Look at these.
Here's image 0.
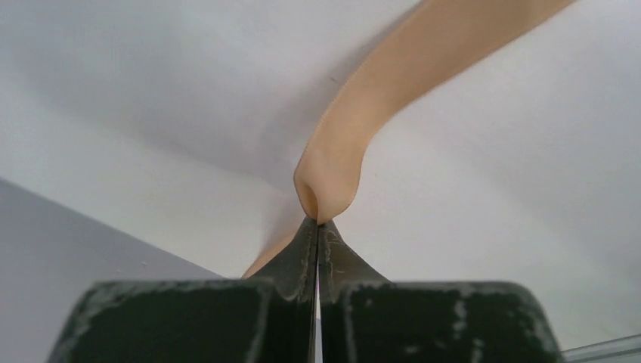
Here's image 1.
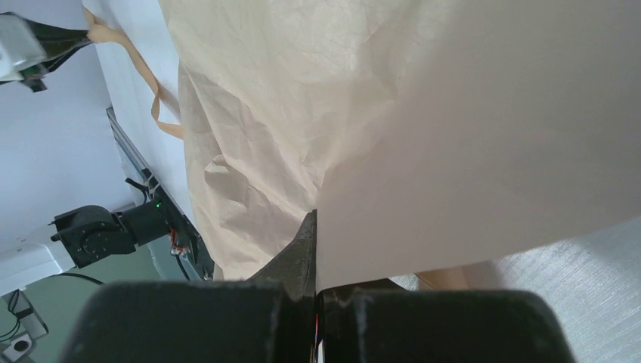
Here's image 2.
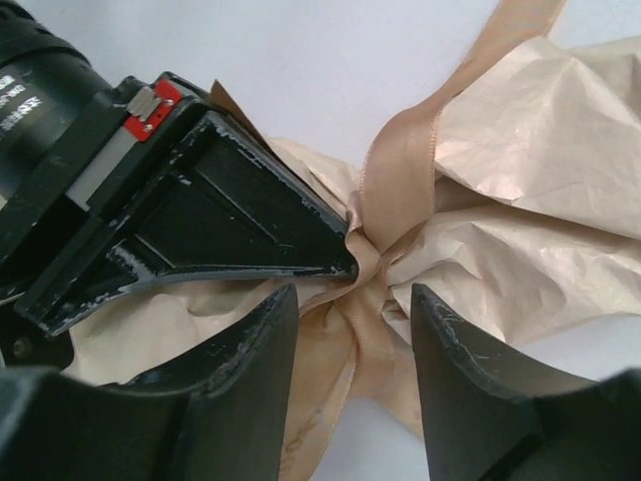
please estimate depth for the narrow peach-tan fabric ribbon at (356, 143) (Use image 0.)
Around 0.135 m.
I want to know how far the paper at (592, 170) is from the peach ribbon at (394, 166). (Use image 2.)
Around 0.061 m.
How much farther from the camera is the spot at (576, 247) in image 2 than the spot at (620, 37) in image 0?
0.038 m.
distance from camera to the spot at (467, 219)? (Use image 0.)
Around 0.155 m.
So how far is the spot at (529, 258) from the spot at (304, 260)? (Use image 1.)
Around 0.092 m.
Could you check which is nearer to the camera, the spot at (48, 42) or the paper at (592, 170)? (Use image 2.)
The paper at (592, 170).
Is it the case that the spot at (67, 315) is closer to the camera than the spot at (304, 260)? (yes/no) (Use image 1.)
No.
